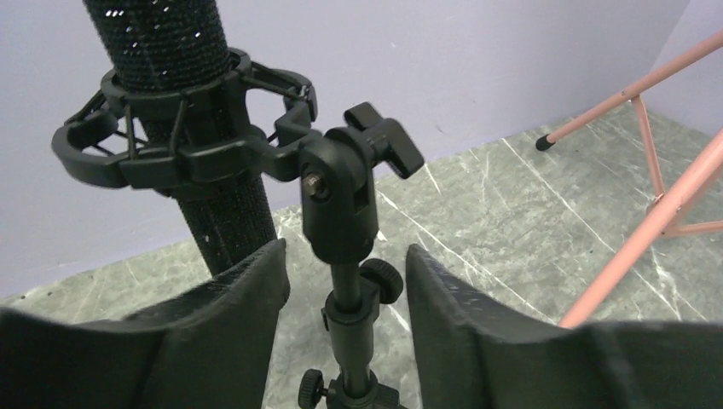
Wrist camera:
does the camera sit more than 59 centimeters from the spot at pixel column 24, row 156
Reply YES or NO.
NO
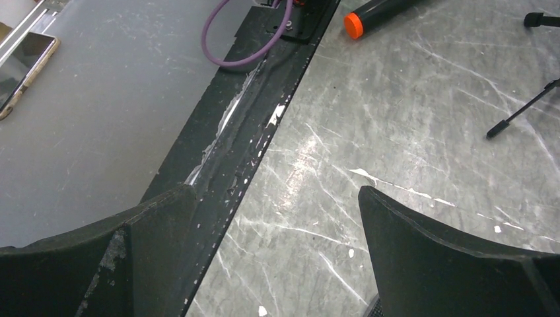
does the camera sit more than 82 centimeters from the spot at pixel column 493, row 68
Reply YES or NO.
NO
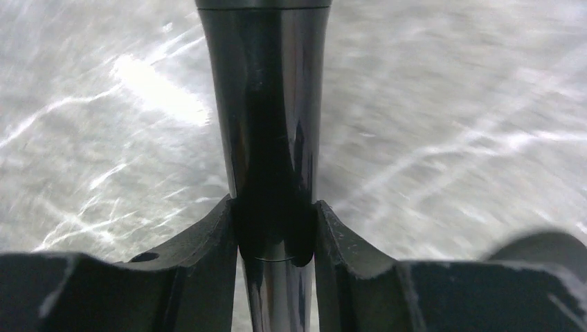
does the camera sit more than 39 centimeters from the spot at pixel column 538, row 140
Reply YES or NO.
NO
